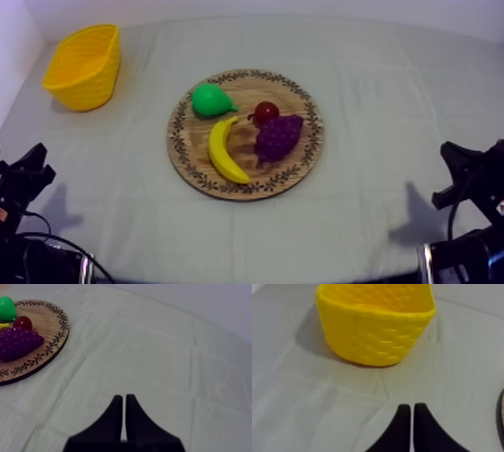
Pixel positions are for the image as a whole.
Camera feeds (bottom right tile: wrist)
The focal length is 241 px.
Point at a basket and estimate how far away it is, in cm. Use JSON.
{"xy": [373, 312], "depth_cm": 32.1}
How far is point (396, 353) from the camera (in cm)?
39.5
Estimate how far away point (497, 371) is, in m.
0.491
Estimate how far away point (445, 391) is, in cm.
41.2
